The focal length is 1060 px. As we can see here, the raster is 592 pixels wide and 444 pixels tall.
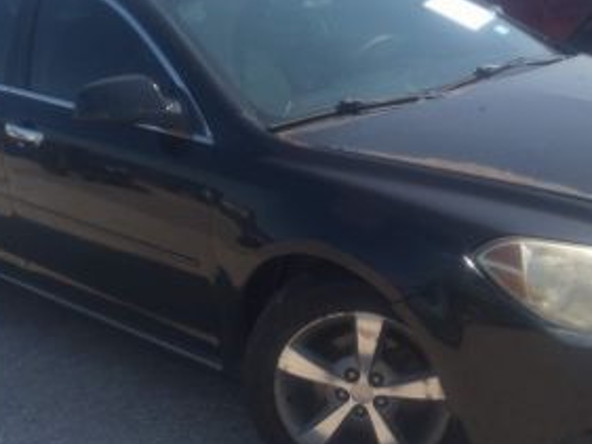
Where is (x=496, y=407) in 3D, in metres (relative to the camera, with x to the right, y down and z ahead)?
(0.54, 0.50, 2.82)

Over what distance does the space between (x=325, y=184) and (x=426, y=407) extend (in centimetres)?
72

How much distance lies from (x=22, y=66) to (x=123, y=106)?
40.7 inches

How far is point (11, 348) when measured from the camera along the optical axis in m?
4.68

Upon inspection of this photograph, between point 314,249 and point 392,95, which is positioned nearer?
point 314,249

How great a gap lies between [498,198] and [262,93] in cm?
101

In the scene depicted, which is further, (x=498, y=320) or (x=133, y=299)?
(x=133, y=299)

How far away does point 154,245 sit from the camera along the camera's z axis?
3.69 m

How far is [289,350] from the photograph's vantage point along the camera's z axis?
3.25 meters

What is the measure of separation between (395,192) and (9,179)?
6.41 ft

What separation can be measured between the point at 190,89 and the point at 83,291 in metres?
1.02

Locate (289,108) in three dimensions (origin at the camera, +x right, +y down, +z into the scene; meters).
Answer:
(-0.02, -0.38, 3.53)

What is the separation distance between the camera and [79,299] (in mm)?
4162

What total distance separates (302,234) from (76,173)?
1.18 metres

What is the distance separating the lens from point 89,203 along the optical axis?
3.91 m

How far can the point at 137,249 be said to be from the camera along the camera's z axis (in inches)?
148

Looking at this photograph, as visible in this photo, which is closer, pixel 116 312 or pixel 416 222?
pixel 416 222

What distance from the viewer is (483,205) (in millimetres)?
2878

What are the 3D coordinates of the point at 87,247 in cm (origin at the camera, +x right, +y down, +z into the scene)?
(-78, 10, 400)

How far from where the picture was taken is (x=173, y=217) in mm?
3575

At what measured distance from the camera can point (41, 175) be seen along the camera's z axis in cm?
413
